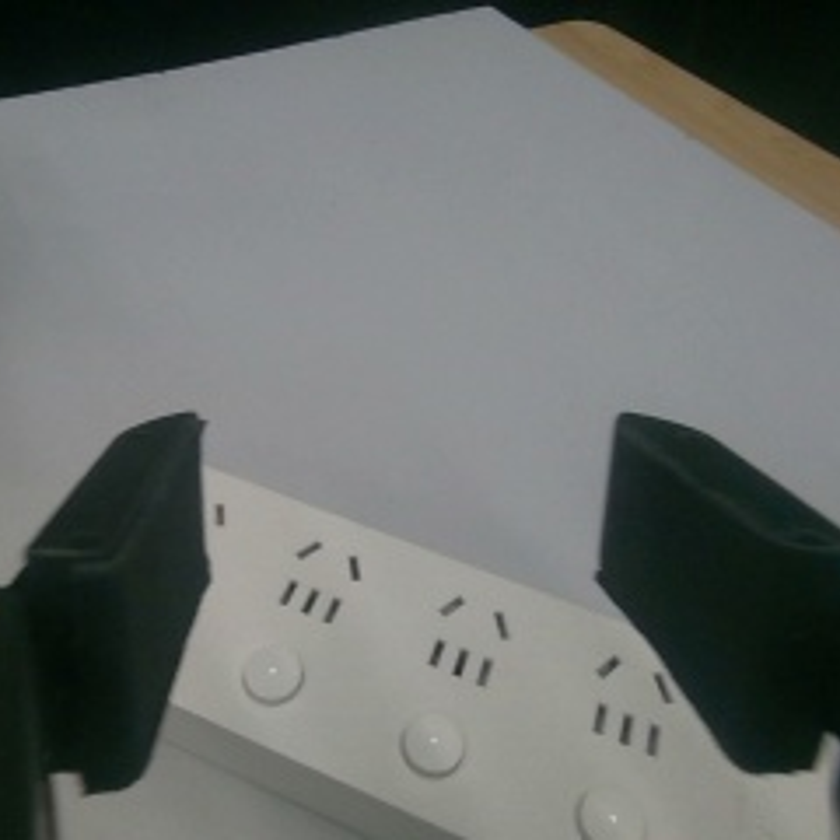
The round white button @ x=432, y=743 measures 1.4 centimeters across.
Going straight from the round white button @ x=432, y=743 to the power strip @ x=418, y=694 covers 1.3 centimeters.
